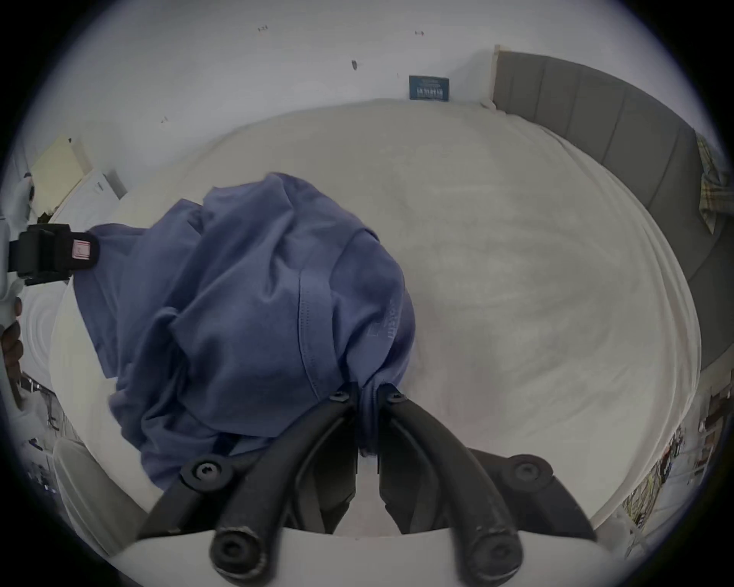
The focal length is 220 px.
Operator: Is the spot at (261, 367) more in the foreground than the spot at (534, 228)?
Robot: yes
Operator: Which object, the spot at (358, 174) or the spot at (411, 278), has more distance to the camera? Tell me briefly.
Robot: It's the spot at (358, 174).
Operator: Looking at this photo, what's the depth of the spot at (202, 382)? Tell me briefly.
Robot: Depth: 122 mm.
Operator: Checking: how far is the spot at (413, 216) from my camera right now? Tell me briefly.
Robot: Estimated at 203 mm.
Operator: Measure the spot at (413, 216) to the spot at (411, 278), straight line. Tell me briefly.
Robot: It's about 74 mm.
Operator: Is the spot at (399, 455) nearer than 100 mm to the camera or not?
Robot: yes
